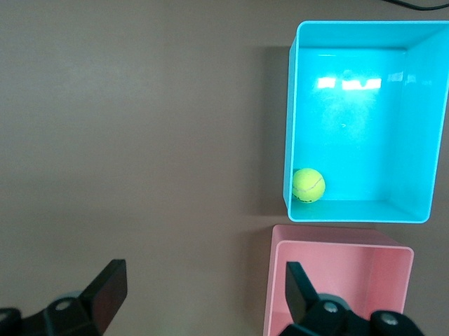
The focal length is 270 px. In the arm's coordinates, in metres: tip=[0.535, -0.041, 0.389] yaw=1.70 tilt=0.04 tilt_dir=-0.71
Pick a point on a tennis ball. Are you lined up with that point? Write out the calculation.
Tennis ball: pixel (309, 185)
Spot straight below the gripper: (225, 170)
Offset right in the image ≈ 0.157 m
Offset up in the image ≈ -0.022 m
Image right, in the arm's axes = (cos(yaw), sin(yaw)) = (cos(1.70), sin(1.70)) = (-0.129, 0.992)
Image up, in the arm's axes = (-sin(yaw), cos(yaw)) = (-0.992, -0.129)
Move = offset right * image right + offset up * image up = 0.157 * (-0.129, 0.992) + (-0.022) * (-0.992, -0.129) = (0.002, 0.159) m
New position = tip + move = (0.535, -0.041) + (0.002, 0.159) = (0.537, 0.118) m
Distance to move = sqrt(0.002^2 + 0.159^2) = 0.159 m
Lined up (within 0.02 m)? 0.159 >= 0.02, so no
